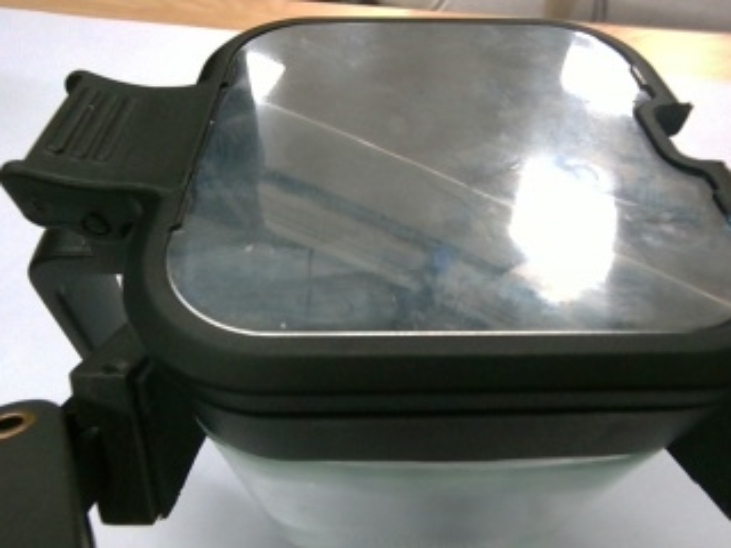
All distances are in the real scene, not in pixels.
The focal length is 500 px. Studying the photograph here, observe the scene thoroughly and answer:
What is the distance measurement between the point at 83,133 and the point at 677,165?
83mm

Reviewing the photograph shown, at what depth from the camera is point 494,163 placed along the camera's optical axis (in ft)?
0.218

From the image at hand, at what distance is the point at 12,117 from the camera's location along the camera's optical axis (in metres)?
0.320

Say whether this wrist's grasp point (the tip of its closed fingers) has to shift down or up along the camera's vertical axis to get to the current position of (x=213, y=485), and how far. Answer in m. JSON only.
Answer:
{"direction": "down", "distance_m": 0.058}

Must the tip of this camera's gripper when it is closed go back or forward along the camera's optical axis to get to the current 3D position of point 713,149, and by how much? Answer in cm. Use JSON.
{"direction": "forward", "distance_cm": 10.1}

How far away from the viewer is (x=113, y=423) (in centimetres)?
6.8

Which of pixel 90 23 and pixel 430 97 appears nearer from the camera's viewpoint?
pixel 430 97

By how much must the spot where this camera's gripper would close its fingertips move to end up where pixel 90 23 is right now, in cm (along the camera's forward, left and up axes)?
(29.0, 23.3, 21.0)

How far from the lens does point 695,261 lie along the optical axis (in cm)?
5.5

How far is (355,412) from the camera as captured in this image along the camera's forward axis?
0.170ft

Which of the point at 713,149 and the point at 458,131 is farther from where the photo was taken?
the point at 713,149

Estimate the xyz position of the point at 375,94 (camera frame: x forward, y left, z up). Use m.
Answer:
(0.077, -0.002, 0.028)

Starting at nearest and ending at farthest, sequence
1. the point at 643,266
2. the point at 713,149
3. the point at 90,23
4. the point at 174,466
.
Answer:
the point at 643,266
the point at 174,466
the point at 713,149
the point at 90,23

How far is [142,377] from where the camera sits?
68 millimetres

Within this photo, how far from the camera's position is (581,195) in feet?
0.204

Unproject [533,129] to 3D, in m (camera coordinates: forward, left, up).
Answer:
(0.071, -0.024, 0.021)

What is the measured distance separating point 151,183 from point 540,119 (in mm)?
55

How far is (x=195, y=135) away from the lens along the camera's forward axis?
0.072 m

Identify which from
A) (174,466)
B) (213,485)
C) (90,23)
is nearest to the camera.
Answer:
(174,466)

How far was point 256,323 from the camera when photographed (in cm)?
5.1

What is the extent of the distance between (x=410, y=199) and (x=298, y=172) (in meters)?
0.016

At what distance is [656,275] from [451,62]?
48 millimetres

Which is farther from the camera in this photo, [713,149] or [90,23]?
[90,23]

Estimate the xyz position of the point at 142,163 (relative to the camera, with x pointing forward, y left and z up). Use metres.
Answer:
(0.068, 0.030, 0.015)

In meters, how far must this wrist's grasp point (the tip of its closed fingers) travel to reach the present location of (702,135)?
0.192

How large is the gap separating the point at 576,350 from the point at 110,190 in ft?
0.194

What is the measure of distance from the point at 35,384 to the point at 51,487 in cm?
16.1
